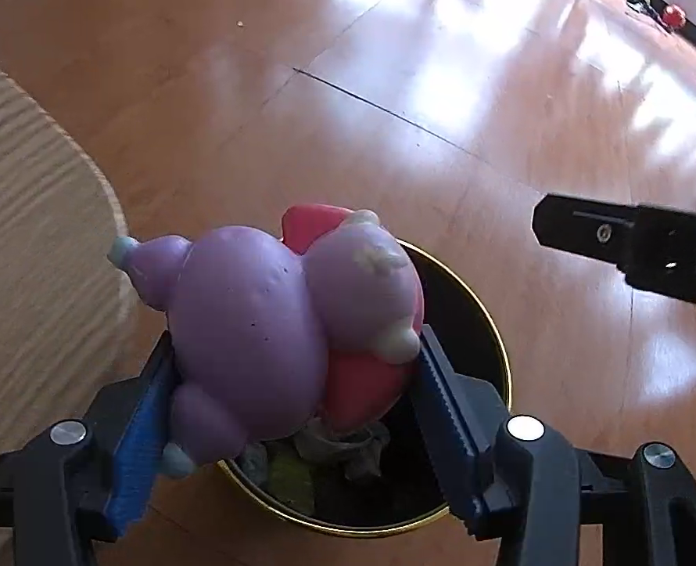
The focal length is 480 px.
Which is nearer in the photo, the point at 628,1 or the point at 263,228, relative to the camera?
the point at 263,228

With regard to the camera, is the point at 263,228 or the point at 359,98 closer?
the point at 263,228

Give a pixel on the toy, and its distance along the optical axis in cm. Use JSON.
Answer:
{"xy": [259, 329], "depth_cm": 9.2}

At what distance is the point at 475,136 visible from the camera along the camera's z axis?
3.067ft

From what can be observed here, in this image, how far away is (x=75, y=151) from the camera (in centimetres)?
15.2

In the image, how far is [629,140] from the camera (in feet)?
3.754

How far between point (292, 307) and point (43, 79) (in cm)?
94.3

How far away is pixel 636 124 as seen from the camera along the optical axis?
1.212 meters

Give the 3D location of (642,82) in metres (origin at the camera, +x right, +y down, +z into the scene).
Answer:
(1.118, -0.681, 1.422)

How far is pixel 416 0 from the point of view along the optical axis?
1230 mm

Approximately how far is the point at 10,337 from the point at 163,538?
0.439m

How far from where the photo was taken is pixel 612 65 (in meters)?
1.411

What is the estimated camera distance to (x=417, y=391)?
0.104 meters

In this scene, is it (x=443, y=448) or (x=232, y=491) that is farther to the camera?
(x=232, y=491)

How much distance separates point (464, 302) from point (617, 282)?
602 mm

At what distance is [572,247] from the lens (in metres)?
0.151

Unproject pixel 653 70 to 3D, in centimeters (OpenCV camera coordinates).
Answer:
(130.5, -81.1, 155.8)

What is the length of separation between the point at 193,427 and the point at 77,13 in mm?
1170
